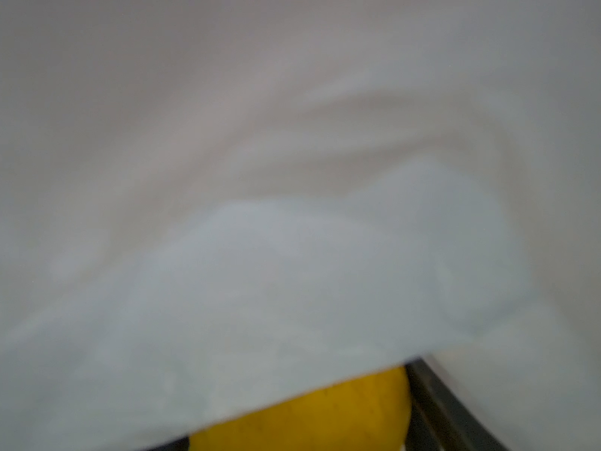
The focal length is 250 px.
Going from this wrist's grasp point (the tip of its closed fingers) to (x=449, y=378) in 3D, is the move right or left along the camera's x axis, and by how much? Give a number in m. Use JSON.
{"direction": "right", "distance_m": 0.061}

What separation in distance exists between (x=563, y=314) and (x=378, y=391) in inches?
2.95

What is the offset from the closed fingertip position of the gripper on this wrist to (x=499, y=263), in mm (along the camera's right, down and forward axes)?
(83, -32, 7)

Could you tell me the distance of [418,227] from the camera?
117 mm

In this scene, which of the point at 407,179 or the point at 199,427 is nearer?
the point at 199,427

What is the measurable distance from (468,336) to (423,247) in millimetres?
35

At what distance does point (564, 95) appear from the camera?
0.103 m

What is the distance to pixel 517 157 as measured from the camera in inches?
4.22

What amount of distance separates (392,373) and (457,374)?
47 millimetres

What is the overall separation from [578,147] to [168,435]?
0.541 feet

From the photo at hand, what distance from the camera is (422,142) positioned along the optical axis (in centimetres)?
12.4

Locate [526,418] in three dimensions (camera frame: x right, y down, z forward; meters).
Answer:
(0.076, 0.061, 0.090)

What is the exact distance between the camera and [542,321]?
0.094 meters

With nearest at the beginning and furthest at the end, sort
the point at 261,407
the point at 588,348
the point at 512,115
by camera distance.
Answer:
the point at 261,407
the point at 588,348
the point at 512,115

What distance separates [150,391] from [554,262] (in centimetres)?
14.2

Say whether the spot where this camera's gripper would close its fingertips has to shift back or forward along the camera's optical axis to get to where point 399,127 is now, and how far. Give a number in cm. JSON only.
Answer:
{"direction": "forward", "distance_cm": 3.2}

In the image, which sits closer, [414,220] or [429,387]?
[429,387]

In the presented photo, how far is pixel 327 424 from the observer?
6.4cm

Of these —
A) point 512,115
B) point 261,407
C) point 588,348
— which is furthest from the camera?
point 512,115

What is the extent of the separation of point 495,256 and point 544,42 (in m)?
0.089

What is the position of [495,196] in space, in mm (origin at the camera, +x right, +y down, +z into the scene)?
(82, -12, 108)

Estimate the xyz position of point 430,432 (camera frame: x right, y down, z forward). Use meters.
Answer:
(0.035, 0.053, 0.072)

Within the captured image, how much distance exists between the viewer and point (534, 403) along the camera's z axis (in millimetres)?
90

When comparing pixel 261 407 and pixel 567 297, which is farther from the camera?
pixel 567 297

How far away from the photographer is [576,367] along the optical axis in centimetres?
8.8

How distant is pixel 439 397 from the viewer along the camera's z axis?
0.230 feet

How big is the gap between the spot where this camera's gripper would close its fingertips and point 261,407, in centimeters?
3.0
